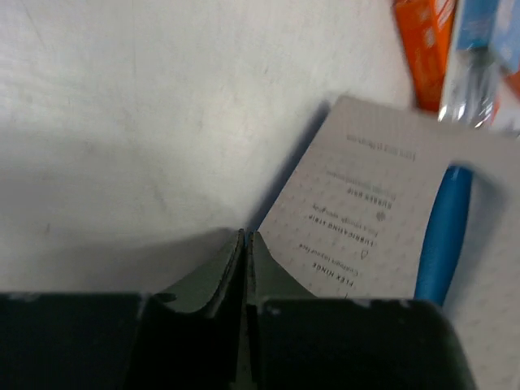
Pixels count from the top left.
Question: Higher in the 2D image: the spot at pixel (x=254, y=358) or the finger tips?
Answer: the finger tips

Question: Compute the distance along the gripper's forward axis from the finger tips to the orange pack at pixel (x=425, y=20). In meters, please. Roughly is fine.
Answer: 0.15 m

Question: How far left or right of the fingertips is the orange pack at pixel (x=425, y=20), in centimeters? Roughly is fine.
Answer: right by 12 cm

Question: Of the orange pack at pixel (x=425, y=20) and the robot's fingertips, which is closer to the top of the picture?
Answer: the orange pack at pixel (x=425, y=20)

